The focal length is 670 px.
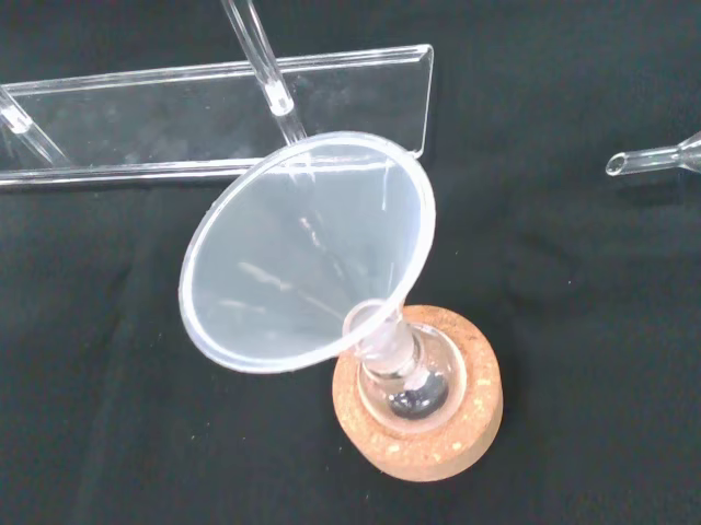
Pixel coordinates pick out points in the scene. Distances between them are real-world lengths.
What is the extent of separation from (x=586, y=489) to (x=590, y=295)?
0.10m

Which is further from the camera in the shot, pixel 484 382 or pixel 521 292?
pixel 521 292

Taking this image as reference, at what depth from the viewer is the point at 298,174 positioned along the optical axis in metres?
0.24

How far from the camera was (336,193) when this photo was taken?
0.24 m

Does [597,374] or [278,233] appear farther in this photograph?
[597,374]

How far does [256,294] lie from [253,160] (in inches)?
8.46

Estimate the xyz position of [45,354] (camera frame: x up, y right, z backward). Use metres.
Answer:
(-0.055, -0.184, -0.403)

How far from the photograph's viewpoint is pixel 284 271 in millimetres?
254

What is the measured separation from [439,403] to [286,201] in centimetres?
12.2

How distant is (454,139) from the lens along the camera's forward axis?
415 millimetres

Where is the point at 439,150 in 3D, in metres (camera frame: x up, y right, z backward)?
(0.070, 0.053, -0.413)

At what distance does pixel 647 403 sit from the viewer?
311mm

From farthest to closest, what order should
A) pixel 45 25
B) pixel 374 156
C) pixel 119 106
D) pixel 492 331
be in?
pixel 45 25 → pixel 119 106 → pixel 492 331 → pixel 374 156

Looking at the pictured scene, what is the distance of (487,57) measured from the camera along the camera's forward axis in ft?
1.45

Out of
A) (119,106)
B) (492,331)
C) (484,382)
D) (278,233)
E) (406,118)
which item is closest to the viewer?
(278,233)

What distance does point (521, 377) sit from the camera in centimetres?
33.0

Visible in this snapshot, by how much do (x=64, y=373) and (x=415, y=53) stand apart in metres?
0.30

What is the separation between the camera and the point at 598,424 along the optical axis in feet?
1.02

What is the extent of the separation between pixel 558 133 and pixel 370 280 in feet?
0.66

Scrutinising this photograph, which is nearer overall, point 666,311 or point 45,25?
point 666,311

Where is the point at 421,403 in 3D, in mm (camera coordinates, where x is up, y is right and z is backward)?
(-64, 31, -304)

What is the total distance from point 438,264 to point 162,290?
6.61 inches

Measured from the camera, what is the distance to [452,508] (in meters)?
0.31
